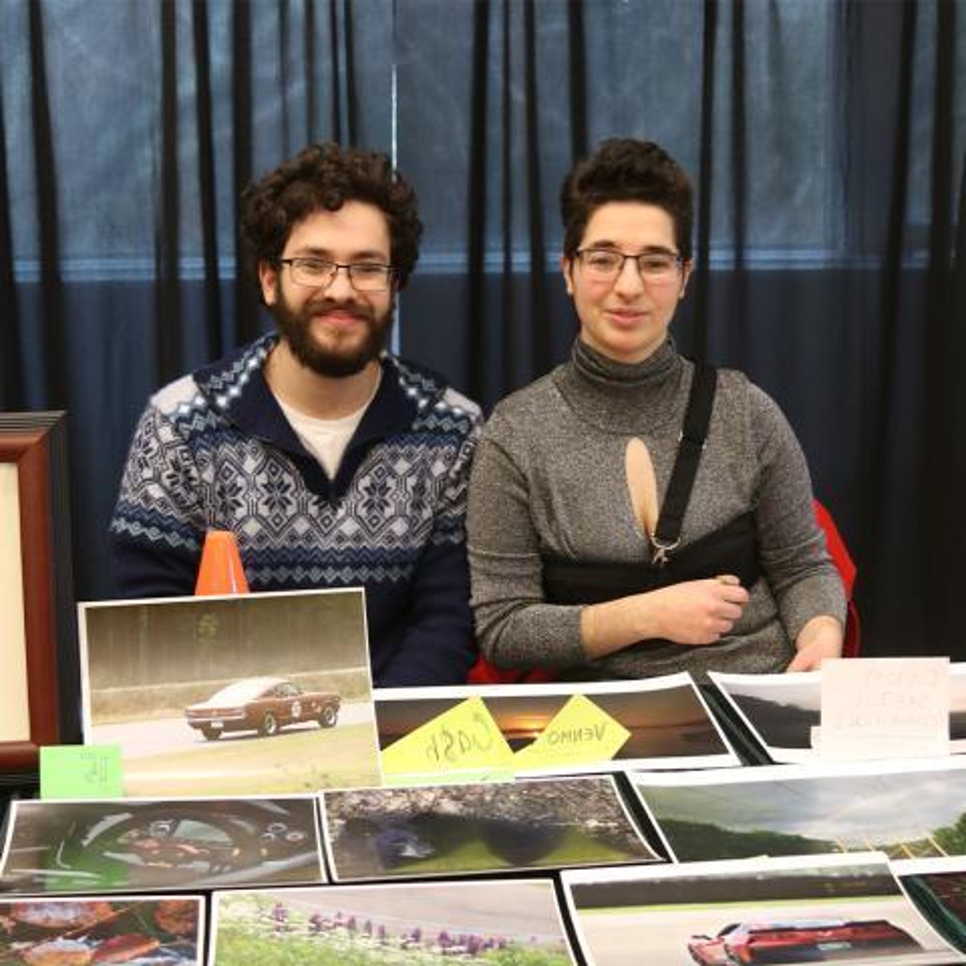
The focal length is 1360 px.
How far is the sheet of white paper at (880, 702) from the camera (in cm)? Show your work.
Endpoints: (812, 730), (949, 729)
Physical size ≈ 13.0 cm
Size in the image = √((949 - 812)² + (730 - 729)²) = 137 px
Distance from the camera = focal length · physical size / size in the image = 1360 · 13.0 / 137 = 129.1 cm
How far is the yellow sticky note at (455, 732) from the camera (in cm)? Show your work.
Endpoints: (385, 775), (490, 712)
Physical size ≈ 11.3 cm
Size in the image = √((490 - 385)² + (775 - 712)²) = 122 px
Distance from the camera = focal length · physical size / size in the image = 1360 · 11.3 / 122 = 126.0 cm
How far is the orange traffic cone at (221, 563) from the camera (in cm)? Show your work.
Endpoints: (220, 530), (220, 596)
Physical size ≈ 7.1 cm
Size in the image = 596 - 530 = 66 px
Distance from the camera = focal length · physical size / size in the image = 1360 · 7.1 / 66 = 146.3 cm
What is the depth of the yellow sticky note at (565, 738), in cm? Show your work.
Endpoints: (518, 771), (590, 699)
Physical size ≈ 9.7 cm
Size in the image = √((590 - 518)² + (771 - 699)²) = 102 px
Distance from the camera = focal length · physical size / size in the image = 1360 · 9.7 / 102 = 129.3 cm
